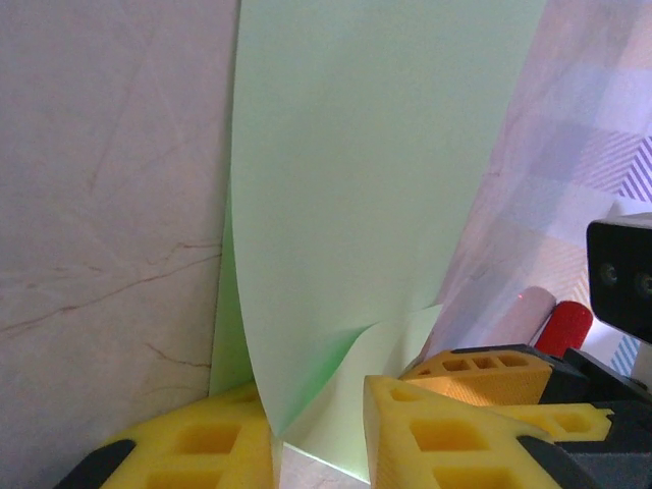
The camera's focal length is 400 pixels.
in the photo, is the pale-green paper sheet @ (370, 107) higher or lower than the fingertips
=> higher
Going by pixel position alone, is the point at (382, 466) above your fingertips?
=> no
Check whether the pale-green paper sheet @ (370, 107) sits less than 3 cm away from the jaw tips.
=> no
